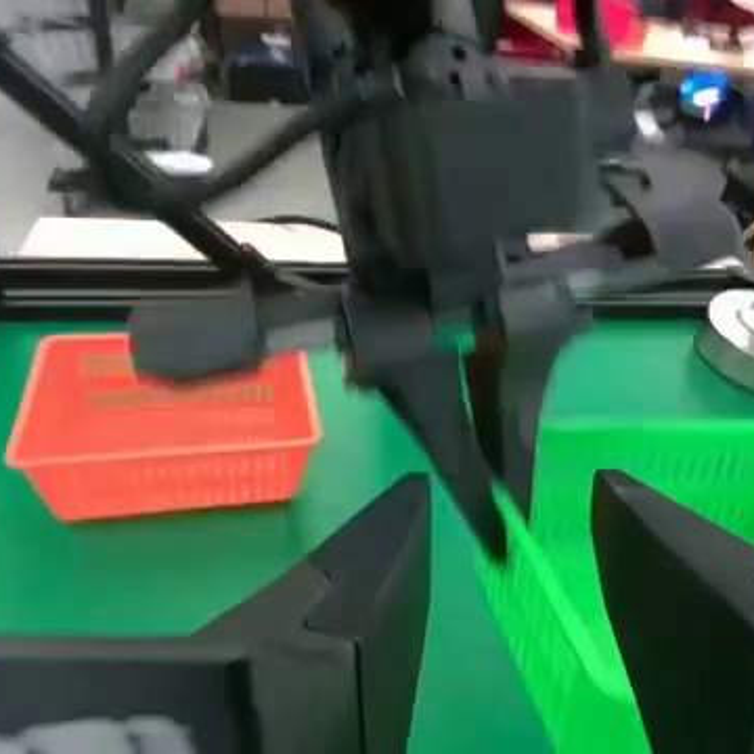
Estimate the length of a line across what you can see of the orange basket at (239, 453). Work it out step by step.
True size ≈ 15.2 cm
Opposite edges: (15, 428), (319, 428)
Apparent size = 319 − 15 = 304 px
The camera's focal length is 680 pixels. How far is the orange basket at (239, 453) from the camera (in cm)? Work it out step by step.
Distance = focal length × true size / apparent size = 680 × 15.2 / 304 = 34.0 cm
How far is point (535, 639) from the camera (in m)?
0.192
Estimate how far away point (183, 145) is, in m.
2.764
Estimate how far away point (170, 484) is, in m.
0.366
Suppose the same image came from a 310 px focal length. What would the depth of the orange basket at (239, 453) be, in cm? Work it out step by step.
Distance = focal length × true size / apparent size = 310 × 15.2 / 304 = 15.5 cm
